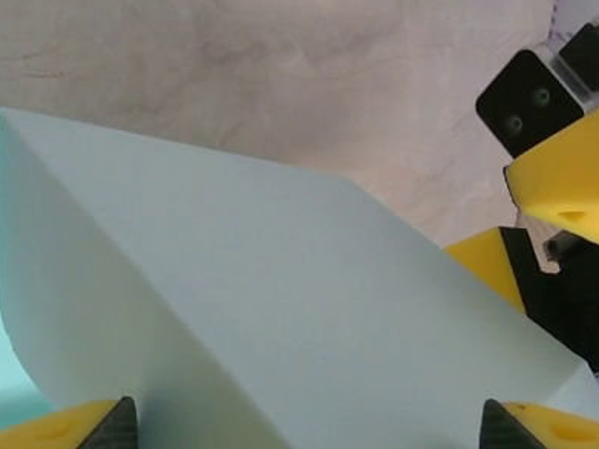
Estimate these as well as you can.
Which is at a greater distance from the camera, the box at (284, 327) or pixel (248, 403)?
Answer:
box at (284, 327)
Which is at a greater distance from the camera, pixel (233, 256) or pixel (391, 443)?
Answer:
pixel (233, 256)
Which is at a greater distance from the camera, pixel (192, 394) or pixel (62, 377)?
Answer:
pixel (62, 377)
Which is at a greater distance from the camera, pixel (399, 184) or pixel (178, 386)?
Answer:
pixel (399, 184)
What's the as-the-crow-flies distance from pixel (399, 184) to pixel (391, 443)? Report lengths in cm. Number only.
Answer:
28.4
